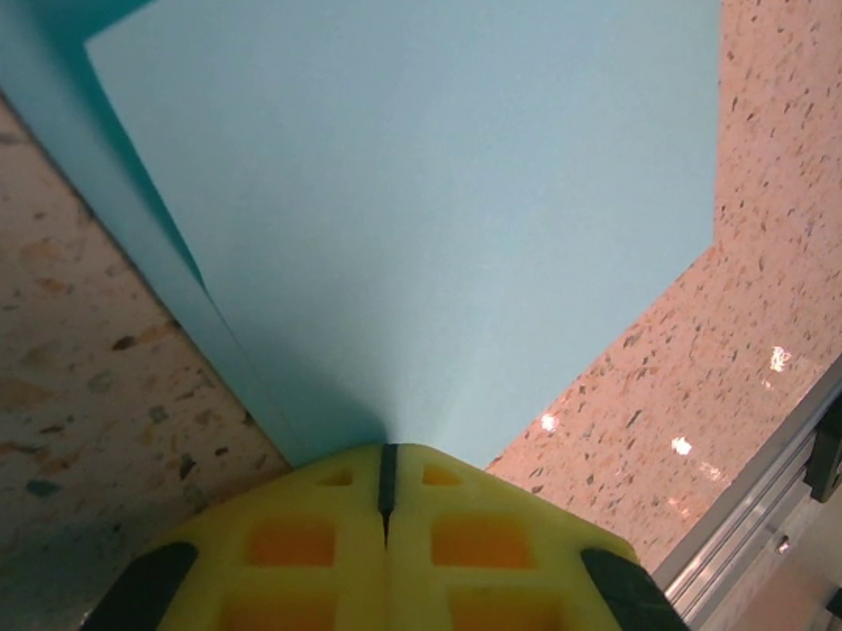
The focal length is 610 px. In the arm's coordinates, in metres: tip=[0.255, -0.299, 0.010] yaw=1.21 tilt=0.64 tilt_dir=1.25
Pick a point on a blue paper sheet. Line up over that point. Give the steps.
Blue paper sheet: pixel (411, 169)
Where the gripper would land: (379, 471)
Error right in the image ~ 0.004 m
Error up in the image ~ 0.048 m
Image right, in the arm's axes = (cos(yaw), sin(yaw)) = (cos(1.21), sin(1.21)) = (0.353, 0.936)
Image up, in the arm's axes = (-sin(yaw), cos(yaw)) = (-0.936, 0.353)
Move = error right * image right + error up * image up = 0.004 * (0.353, 0.936) + 0.048 * (-0.936, 0.353) = (-0.044, 0.021) m
New position = tip + move = (0.255, -0.299) + (-0.044, 0.021) = (0.211, -0.278) m
Distance to move = sqrt((-0.044)**2 + 0.021**2) = 0.049 m
Lined up before moving (within 0.02 m)? 0.049 >= 0.02, so no
